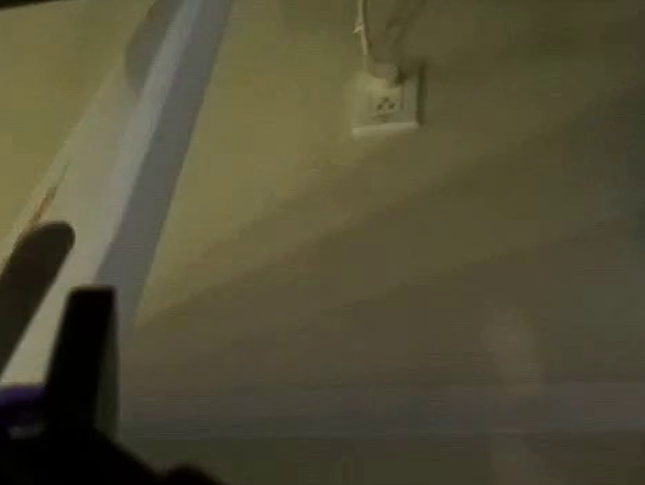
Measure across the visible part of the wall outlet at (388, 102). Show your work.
Real size ≈ 7.5 cm
Edges: (350, 102), (419, 102)
Size in pixels = 419 - 350 = 69 px
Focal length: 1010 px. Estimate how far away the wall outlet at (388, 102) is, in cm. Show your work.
Distance from the camera = focal length · real size / size in pixels = 1010 · 7.5 / 69 = 109.8 cm
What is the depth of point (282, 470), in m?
0.743
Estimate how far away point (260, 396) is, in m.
0.841
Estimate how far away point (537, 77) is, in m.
1.083
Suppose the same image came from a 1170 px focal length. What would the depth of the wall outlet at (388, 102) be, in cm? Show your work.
Distance from the camera = focal length · real size / size in pixels = 1170 · 7.5 / 69 = 127.2 cm
